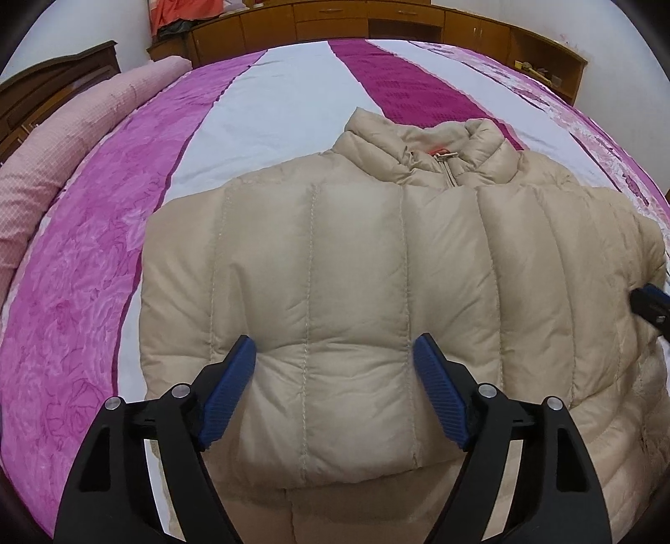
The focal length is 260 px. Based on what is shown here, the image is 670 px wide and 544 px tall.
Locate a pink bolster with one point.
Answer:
[63,159]

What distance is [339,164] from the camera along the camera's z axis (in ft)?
0.648

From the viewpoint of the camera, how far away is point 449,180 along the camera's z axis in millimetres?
193

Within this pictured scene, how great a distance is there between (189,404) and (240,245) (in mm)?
76

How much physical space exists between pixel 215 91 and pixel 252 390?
660mm

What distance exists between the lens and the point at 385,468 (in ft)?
0.269

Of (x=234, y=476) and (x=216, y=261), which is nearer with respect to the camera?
(x=234, y=476)

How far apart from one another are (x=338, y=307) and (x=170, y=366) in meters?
0.083

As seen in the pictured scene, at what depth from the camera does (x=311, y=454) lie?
8.4 centimetres

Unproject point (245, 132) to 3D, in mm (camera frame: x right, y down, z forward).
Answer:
(-116, -189, 293)

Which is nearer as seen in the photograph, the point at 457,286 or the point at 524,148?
the point at 457,286

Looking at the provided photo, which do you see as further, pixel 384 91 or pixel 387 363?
pixel 384 91

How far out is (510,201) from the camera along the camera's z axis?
0.122 metres

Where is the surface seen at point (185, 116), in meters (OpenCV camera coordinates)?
(-0.295, -0.318, 0.385)

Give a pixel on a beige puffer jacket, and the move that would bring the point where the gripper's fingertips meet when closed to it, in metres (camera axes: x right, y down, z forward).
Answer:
[356,272], offset (0.011, -0.036, -0.016)

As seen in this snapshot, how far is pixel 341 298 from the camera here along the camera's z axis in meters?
0.110

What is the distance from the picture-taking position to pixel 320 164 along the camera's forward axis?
0.197 meters

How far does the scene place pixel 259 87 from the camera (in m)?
0.415

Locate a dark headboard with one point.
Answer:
(55,79)

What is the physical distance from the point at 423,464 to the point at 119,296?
257 millimetres
